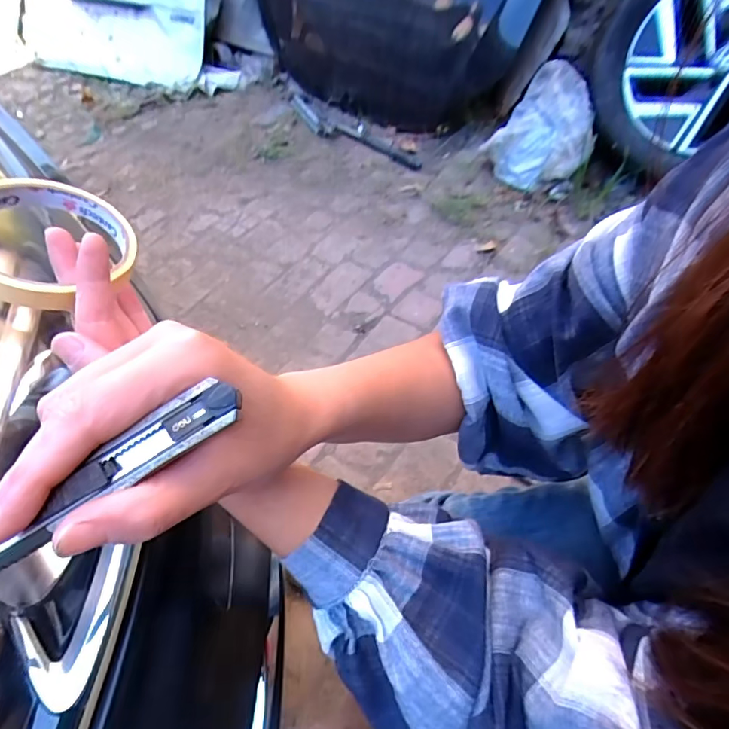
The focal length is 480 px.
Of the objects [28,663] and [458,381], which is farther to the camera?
[458,381]

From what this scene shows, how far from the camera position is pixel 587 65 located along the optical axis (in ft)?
4.610

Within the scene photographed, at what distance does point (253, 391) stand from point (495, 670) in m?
0.213

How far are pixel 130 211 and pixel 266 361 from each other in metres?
0.921

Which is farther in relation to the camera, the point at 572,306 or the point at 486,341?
the point at 486,341

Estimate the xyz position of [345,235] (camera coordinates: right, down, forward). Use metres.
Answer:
(-0.057, -0.386, 1.445)

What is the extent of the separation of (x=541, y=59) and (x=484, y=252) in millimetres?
843

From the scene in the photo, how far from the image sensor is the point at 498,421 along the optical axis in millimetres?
363

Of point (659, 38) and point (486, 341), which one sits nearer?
point (486, 341)

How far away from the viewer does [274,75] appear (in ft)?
7.375

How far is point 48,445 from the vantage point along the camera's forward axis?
6.28 inches

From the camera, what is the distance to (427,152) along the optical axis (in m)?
1.694

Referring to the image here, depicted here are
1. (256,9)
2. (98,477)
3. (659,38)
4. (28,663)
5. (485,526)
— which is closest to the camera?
(98,477)

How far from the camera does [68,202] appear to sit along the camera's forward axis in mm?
297

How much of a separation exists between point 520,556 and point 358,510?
0.360 ft

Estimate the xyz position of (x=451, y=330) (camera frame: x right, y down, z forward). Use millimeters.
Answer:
(65, -26, 361)

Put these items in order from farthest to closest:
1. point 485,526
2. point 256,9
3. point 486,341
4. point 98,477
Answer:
point 256,9 → point 485,526 → point 486,341 → point 98,477

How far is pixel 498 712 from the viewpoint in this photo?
0.863 ft

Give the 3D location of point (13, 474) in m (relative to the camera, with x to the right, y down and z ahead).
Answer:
(-0.115, 0.036, 0.158)

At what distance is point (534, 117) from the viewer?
146.5cm

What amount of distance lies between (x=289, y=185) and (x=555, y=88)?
0.871 m

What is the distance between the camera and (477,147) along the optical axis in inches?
67.01

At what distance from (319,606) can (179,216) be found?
1.523 meters
